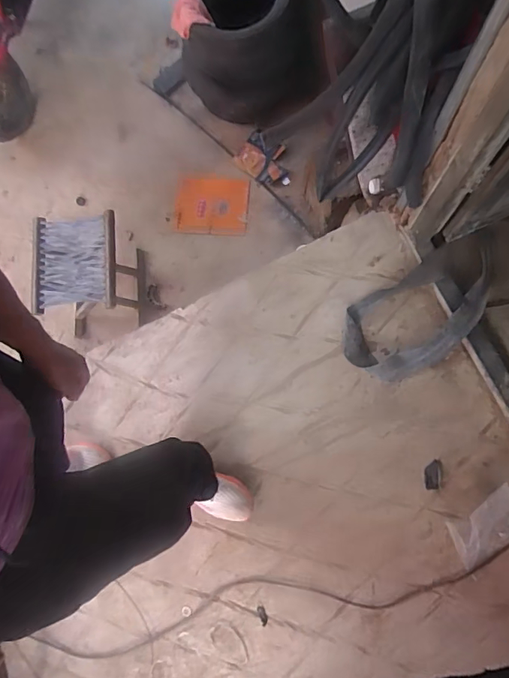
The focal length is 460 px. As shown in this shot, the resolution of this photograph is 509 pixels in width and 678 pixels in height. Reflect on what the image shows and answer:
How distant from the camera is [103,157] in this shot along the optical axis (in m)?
1.86

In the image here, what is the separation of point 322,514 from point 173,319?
67.3cm

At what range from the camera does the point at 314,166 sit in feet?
5.13

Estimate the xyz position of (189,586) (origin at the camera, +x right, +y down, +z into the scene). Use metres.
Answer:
(-0.179, 0.680, 1.277)

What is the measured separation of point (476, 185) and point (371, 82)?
0.978ft

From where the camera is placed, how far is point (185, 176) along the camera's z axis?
1.73 metres

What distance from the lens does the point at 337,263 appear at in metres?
1.23

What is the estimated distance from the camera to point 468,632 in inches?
41.45

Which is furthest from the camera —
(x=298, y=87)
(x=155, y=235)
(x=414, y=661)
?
(x=155, y=235)

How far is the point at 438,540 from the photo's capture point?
1088mm

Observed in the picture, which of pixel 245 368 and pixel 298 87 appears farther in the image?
pixel 298 87

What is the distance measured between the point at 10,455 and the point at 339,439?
865mm

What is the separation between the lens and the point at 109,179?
181.4cm

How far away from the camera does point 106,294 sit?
1.37 m

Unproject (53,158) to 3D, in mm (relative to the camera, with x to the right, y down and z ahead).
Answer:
(-821, -738, 1899)

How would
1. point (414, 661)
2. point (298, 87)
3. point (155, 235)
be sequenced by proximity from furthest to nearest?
point (155, 235) > point (298, 87) > point (414, 661)

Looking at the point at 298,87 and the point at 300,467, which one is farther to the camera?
the point at 298,87

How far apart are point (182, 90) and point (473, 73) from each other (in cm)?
124.2

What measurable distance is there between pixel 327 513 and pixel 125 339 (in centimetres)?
76.5

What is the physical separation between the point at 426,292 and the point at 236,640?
3.377 feet

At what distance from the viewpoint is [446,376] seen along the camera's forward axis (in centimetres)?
114.1

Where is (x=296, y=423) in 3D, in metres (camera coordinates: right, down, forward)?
(0.113, 0.225, 1.237)

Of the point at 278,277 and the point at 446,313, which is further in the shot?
the point at 278,277
